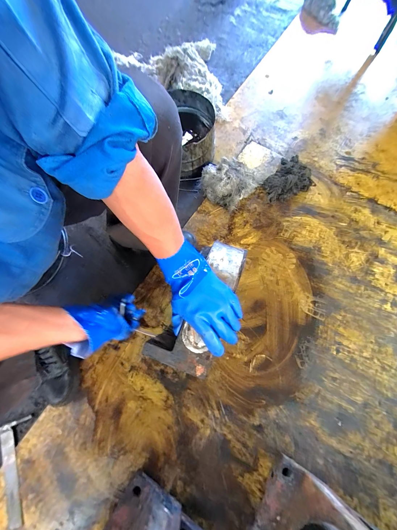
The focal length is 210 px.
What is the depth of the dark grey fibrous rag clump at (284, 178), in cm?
75.4
